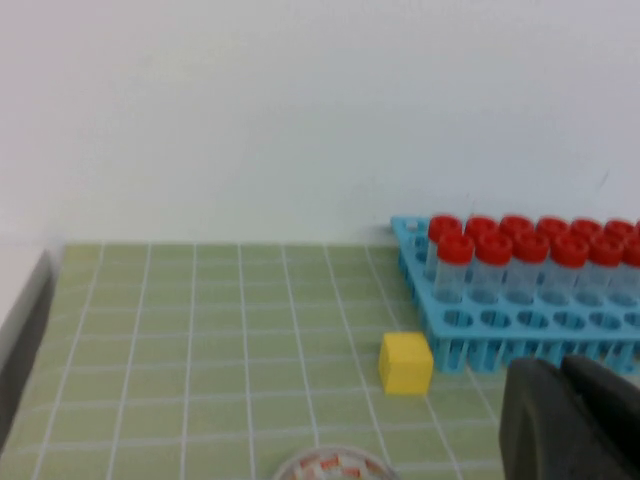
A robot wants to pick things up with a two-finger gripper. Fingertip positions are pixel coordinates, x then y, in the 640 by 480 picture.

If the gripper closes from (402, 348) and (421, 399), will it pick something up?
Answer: Yes

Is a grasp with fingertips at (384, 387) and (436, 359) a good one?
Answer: No

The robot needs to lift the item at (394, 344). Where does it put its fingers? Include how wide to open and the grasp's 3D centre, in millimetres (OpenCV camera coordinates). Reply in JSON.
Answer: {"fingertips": [[368, 372], [437, 372]], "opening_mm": 58, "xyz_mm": [67, 105, 504]}

